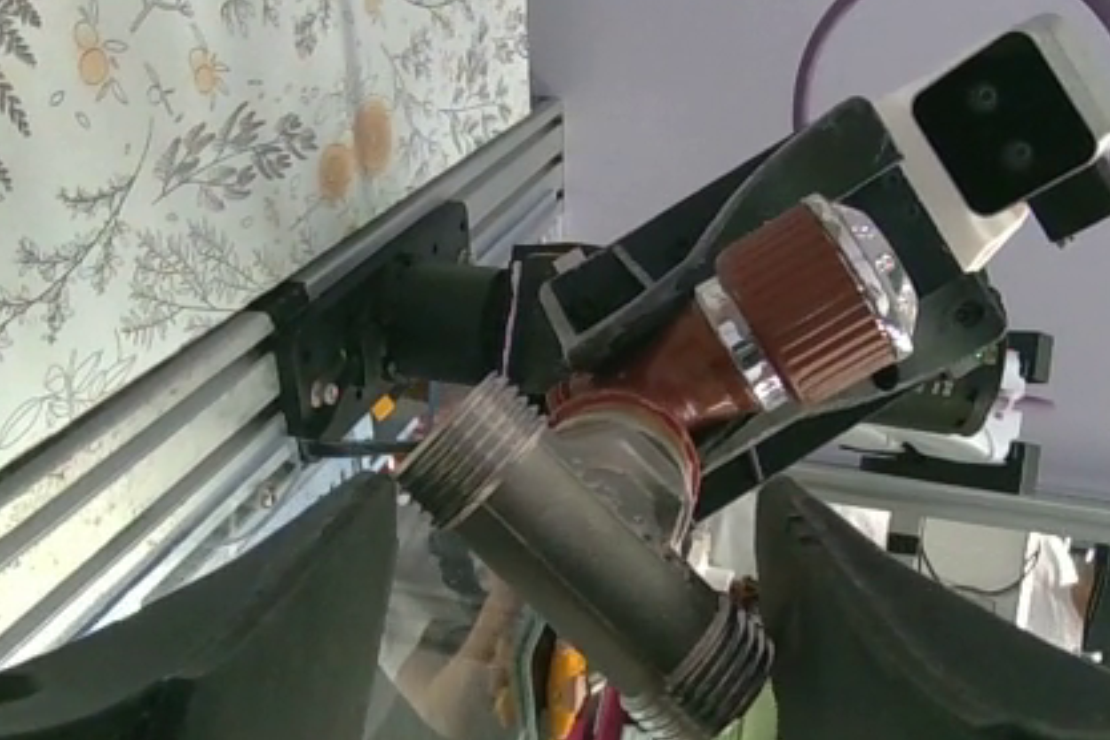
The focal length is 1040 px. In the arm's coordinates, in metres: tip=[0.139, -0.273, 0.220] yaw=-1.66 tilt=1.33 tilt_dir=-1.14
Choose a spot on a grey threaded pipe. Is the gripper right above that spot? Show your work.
Grey threaded pipe: at (589, 565)
Going straight down, the gripper lands: left of the picture
Offset right in the picture: about -0.019 m, after correcting for the viewing angle (in raw pixels, the point is right of the landing spot)
Offset up in the picture: about 0.000 m
Picture right, in the arm's axes = (cos(yaw), sin(yaw)) = (cos(-1.66), sin(-1.66)) = (-0.089, -0.996)
Picture up, in the arm's axes = (-sin(yaw), cos(yaw)) = (0.996, -0.089)
Move = offset right * picture right + offset up * picture up = -0.019 * (-0.089, -0.996) + 0.000 * (0.996, -0.089) = (0.002, 0.019) m
Goal = tip + move = (0.139, -0.273) + (0.002, 0.019) = (0.141, -0.254) m
Distance to move = sqrt(0.002^2 + 0.019^2) = 0.019 m
Lined up (within 0.02 m)? 0.019 < 0.02, so yes
